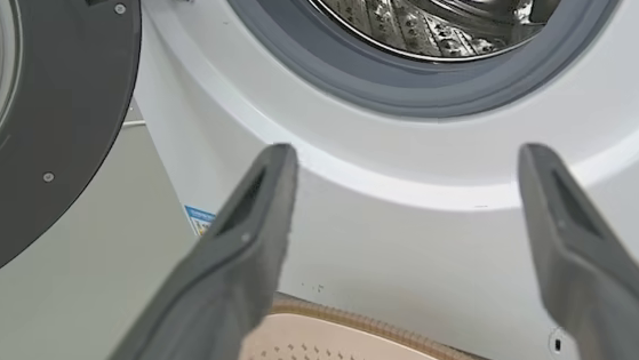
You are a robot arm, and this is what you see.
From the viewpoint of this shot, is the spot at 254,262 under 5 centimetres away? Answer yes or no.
No.
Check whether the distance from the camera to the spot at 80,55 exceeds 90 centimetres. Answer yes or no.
No.
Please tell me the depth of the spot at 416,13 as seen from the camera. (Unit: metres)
0.767 metres.
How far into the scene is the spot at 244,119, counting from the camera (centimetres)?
55.9 centimetres.
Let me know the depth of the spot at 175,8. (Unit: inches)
21.0 inches.
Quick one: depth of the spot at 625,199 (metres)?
0.385 metres.
